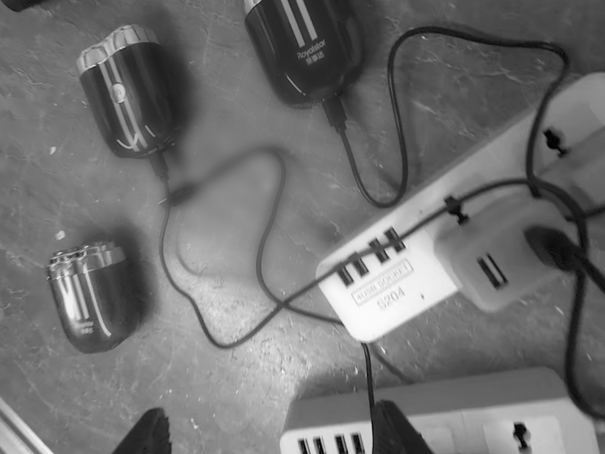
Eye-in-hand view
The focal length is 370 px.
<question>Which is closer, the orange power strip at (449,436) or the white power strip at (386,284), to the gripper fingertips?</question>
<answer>white power strip</answer>
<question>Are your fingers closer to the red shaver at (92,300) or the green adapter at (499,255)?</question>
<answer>green adapter</answer>
